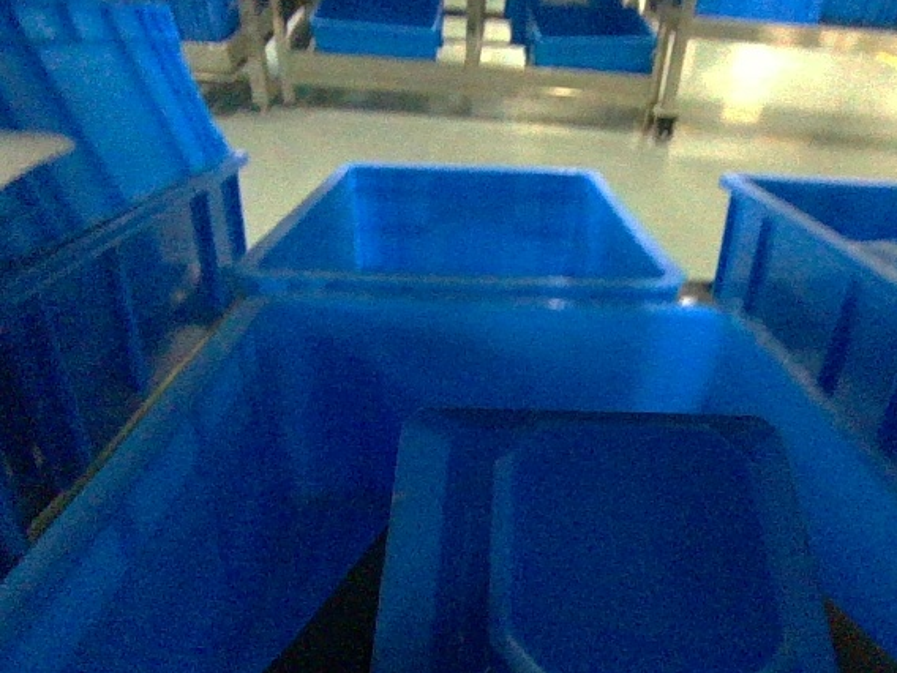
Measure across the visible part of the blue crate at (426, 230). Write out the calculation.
True span ≈ 31.4 cm
Endpoints: (277, 228), (645, 234)
Apparent span = √((645 − 277)² + (234 − 228)²) = 368 px
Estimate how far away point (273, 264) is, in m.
0.493
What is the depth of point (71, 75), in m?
0.504
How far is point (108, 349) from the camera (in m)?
0.506
